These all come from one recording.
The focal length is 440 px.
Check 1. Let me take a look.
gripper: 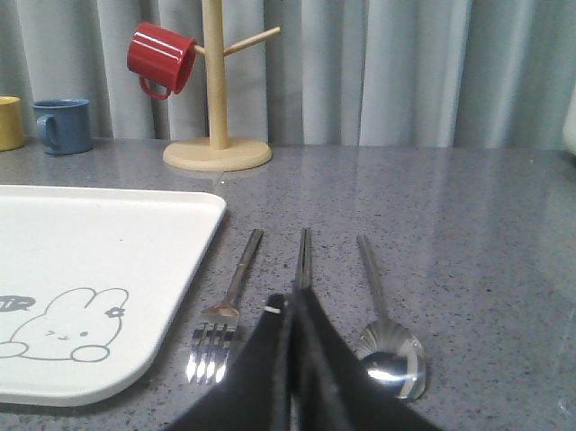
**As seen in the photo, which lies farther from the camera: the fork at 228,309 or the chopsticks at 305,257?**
chopsticks

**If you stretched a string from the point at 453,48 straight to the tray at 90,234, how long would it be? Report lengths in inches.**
21.1

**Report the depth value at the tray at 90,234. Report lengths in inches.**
15.1

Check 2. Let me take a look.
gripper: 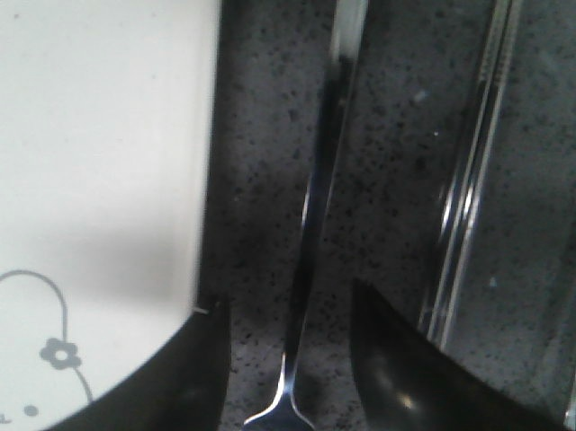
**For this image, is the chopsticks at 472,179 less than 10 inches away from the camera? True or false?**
true

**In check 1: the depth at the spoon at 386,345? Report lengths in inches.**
10.0

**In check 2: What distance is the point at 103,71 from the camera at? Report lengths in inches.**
4.7

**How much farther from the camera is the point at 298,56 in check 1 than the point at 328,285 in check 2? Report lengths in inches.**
20.8

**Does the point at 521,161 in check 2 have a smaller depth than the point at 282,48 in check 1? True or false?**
true

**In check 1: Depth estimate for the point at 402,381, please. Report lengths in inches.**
9.1

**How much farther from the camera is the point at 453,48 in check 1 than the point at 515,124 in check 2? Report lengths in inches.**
19.7

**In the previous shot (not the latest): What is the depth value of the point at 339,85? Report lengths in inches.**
26.7

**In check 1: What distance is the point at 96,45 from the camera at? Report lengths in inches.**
27.4

